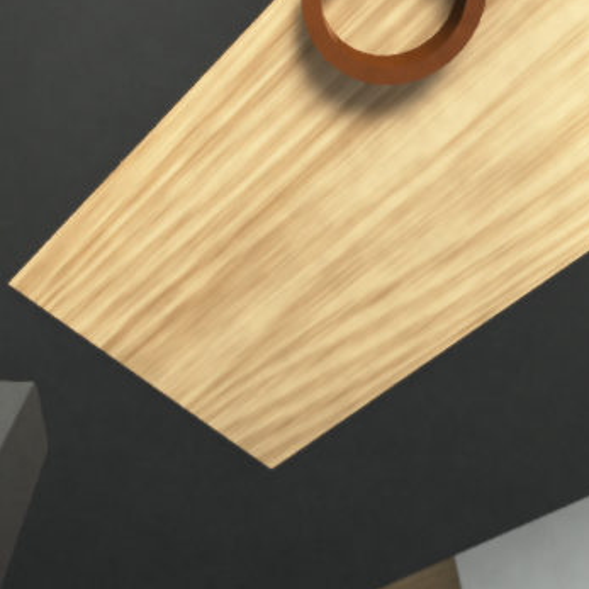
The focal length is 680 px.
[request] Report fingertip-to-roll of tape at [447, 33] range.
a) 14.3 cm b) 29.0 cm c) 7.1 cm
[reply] b
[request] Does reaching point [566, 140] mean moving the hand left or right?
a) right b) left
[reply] a
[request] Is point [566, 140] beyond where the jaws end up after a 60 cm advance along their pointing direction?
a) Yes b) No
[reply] b
